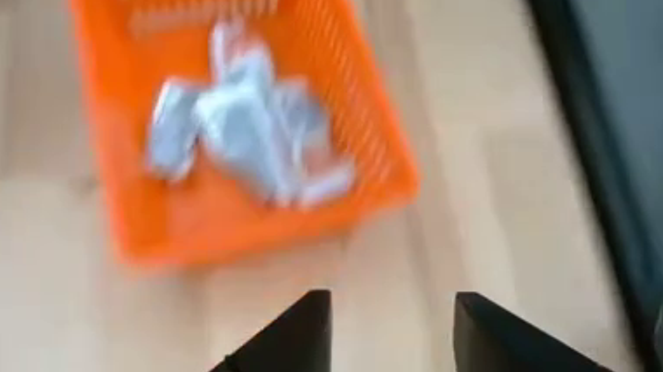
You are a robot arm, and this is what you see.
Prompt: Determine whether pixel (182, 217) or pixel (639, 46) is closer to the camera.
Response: The closer one is pixel (182, 217).

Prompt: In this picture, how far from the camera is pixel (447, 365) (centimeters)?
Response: Its depth is about 24 cm.

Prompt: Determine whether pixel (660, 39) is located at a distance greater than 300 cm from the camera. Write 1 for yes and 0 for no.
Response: 0

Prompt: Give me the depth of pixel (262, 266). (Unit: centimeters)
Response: About 25 cm.

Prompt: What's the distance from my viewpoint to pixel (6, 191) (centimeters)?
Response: Approximately 26 cm.

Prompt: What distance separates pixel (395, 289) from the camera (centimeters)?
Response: 26 cm from the camera.

